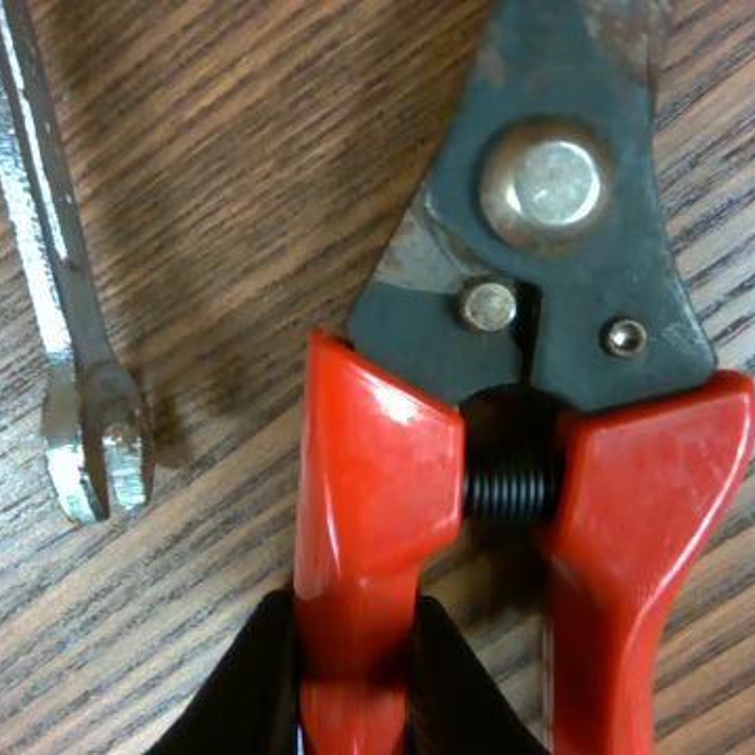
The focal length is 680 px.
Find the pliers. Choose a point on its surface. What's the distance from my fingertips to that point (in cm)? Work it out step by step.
Where the fingertips would meet: pixel (348, 625), depth ~ 9.5 cm
Pliers: pixel (521, 399), depth ~ 8.2 cm
Ahead = object depth - fingertip depth = 8.2 - 9.5 = -1.3 cm
Right of the fingertips ~ 2.1 cm
Down from the fingertips ~ -3.2 cm
Distance = sqrt(ahead**2 + right**2 + down**2) = sqrt((-1.3)**2 + 2.1**2 + (-3.2)**2) = 4.0 cm
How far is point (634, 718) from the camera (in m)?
0.080
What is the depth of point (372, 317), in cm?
7.7
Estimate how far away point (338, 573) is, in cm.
7.7
